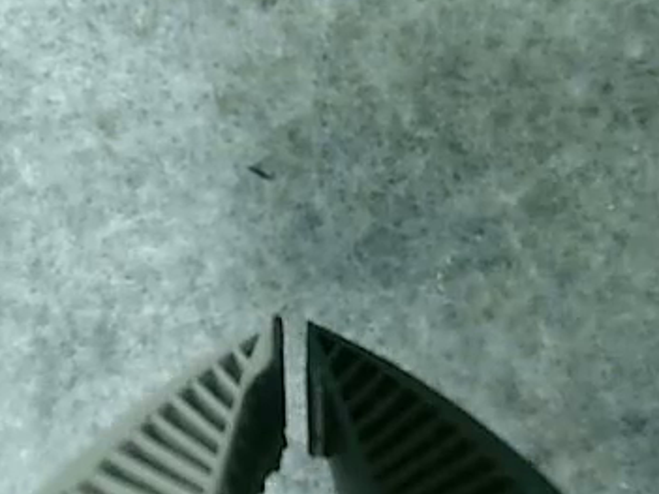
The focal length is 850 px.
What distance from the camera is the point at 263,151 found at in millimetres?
135

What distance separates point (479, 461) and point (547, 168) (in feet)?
0.181

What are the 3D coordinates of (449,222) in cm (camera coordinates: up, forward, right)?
(0.4, 13.5, 1.9)

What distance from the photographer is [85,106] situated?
0.446 feet

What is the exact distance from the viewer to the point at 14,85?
136 millimetres

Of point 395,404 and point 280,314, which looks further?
point 280,314

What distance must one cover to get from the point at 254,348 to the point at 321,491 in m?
0.038

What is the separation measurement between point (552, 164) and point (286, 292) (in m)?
0.047

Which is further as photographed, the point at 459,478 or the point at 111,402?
the point at 111,402

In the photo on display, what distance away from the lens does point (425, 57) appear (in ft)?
0.428

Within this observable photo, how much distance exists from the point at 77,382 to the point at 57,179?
0.110 feet

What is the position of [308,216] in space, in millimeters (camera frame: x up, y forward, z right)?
(5, 136, -3)

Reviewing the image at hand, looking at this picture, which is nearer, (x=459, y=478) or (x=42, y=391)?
(x=459, y=478)

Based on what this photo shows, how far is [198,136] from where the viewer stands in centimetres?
13.5

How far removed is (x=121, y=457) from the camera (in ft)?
0.315

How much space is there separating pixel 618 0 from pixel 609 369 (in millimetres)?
59

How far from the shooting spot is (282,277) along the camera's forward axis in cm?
13.8

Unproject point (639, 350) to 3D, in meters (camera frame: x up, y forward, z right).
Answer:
(-0.017, 0.136, 0.050)

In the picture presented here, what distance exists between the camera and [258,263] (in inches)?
5.43

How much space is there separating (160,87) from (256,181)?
0.021 meters

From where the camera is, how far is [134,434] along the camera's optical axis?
0.100 meters
